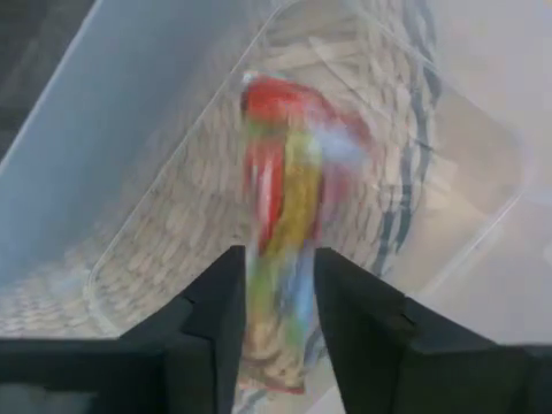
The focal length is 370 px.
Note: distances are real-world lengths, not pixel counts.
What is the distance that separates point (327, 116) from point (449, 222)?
6.8 cm

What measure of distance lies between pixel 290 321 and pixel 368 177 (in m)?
0.07

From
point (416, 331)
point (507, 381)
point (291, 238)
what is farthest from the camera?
point (291, 238)

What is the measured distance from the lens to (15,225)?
0.17 m

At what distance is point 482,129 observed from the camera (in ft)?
0.50

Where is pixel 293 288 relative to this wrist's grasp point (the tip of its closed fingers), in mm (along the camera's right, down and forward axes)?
(4, 13, 33)

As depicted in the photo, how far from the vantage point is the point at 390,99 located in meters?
0.16

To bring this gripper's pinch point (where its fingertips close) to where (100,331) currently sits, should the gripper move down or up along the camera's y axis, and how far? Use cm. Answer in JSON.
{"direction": "down", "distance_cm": 4.4}

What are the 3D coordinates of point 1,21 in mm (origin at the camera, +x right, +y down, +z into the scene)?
(-124, -84, 158)

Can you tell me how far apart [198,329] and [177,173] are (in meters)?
0.12

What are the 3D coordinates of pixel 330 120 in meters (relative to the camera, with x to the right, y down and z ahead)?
(0.021, -0.034, 0.147)

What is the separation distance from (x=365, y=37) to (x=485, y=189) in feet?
0.26

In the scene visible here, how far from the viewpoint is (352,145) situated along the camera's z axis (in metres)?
0.16

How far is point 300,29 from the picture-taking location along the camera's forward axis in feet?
0.51

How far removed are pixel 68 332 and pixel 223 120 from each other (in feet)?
0.43

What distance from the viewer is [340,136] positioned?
154mm

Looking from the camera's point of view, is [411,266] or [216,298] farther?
[411,266]

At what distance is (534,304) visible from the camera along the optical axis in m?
0.16

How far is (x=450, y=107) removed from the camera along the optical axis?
0.15 m

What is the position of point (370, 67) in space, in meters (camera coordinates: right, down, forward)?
(0.039, -0.057, 0.156)

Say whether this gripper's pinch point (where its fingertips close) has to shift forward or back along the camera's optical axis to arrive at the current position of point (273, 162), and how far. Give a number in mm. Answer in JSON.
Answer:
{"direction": "forward", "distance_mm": 24}

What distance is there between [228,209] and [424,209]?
84 mm

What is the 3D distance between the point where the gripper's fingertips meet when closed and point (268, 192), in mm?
34

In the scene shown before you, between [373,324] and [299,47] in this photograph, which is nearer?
[373,324]

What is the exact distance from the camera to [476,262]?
0.16 m

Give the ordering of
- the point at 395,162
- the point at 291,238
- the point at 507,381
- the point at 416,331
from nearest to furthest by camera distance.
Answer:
the point at 507,381 < the point at 416,331 < the point at 291,238 < the point at 395,162

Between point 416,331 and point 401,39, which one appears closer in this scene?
point 416,331
